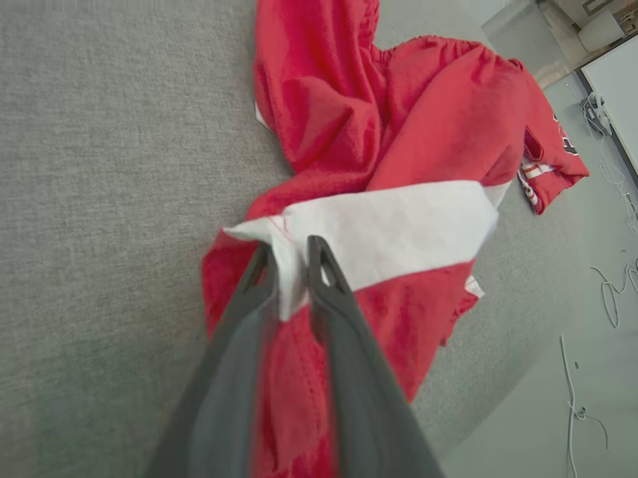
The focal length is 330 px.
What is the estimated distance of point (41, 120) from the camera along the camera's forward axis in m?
0.098

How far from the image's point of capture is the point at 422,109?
0.156 metres

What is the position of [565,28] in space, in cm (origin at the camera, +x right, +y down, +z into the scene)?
(281.6, -240.0, 376.5)

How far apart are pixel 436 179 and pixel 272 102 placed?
0.079m

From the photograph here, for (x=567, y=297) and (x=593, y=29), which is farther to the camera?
(x=593, y=29)

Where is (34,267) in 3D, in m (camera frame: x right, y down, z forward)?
(-0.087, 0.009, 0.090)

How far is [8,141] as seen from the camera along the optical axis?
0.300ft

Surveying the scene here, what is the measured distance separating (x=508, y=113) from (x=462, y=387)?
168 mm

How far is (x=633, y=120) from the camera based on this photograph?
112.60 inches

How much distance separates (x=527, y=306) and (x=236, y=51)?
31.1cm

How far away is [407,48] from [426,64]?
0.083ft

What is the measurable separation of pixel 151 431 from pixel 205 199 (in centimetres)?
8.5

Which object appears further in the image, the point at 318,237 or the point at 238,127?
the point at 238,127

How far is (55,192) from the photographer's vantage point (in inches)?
3.81

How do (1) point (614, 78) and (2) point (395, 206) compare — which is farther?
(1) point (614, 78)

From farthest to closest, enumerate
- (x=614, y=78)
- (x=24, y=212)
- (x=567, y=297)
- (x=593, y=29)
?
(x=593, y=29), (x=614, y=78), (x=567, y=297), (x=24, y=212)

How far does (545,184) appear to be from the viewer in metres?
0.360

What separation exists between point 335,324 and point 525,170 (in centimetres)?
36.1

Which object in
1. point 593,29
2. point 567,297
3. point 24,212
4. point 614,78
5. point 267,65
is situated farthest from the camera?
point 593,29

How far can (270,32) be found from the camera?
152 mm

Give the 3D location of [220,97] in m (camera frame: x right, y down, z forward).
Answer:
(-0.046, -0.067, 0.146)

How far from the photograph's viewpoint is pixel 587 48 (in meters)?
3.842

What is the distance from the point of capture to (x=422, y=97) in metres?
0.161
